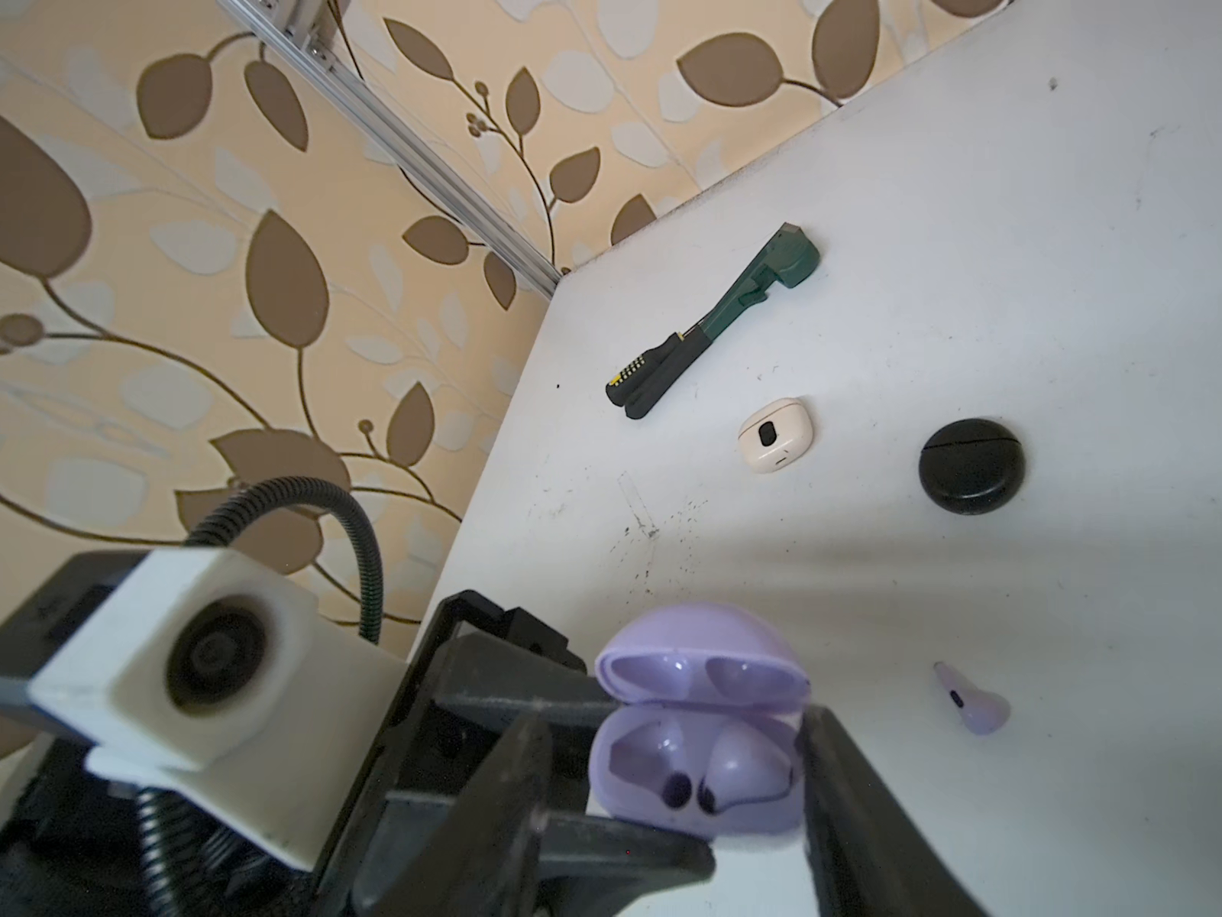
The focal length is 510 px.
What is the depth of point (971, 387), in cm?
30.4
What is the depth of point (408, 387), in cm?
69.4
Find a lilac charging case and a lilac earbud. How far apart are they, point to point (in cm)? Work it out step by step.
Lilac charging case: at (693, 756), depth ≈ 10.8 cm
Lilac earbud: at (749, 772), depth ≈ 10.1 cm
Gap in the image plane ≈ 1.1 cm
Depth gap = 10.8 - 10.1 = 0.7 cm
Total distance = √(gap in the image plane² + depth gap²) = √(1.1² + 0.7²) = 1.3 cm
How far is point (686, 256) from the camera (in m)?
0.603
